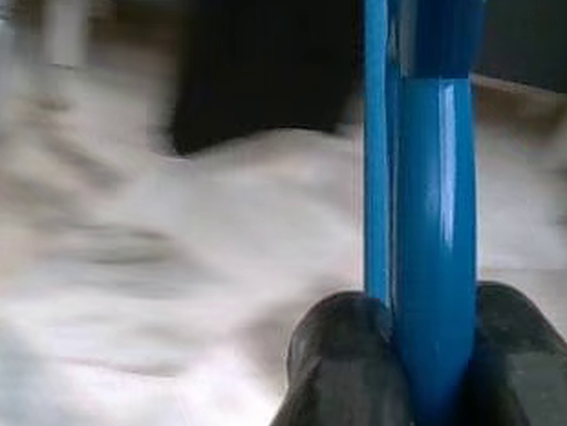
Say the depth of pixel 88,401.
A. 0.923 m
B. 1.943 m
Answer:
A
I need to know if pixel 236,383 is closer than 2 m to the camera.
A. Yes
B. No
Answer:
A
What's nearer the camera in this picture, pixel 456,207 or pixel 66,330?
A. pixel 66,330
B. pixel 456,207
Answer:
B
